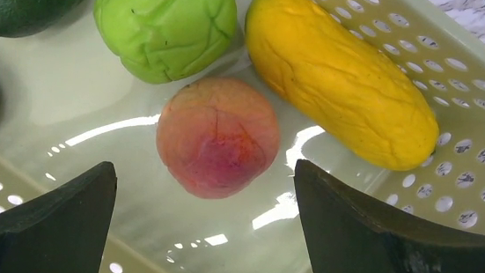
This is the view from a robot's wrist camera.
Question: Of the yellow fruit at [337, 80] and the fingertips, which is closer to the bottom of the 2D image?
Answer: the fingertips

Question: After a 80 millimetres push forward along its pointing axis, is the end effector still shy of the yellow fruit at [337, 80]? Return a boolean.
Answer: false

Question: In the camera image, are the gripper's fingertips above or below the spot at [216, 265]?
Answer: above

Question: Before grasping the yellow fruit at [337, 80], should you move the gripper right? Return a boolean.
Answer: true

